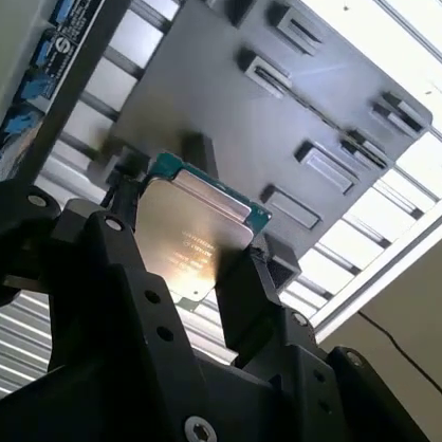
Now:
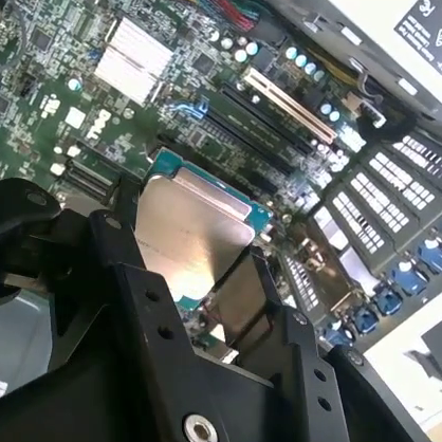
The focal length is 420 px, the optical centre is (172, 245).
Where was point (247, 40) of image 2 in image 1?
out of view
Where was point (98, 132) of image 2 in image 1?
out of view
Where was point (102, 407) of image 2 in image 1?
on the gripper
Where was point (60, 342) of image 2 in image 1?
on the gripper
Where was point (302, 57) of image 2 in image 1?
out of view
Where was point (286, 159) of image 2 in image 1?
out of view
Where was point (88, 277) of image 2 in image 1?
on the gripper
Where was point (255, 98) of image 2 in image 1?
out of view
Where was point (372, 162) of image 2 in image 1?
out of view
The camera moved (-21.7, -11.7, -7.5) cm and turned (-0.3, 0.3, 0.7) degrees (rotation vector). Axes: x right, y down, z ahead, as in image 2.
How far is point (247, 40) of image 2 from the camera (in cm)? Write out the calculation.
In image 1: out of view, so can't triangulate
Depth by eye ≈ 29.5 cm
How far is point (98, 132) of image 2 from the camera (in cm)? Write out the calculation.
In image 1: out of view, so can't triangulate
Depth by eye ≈ 33.4 cm
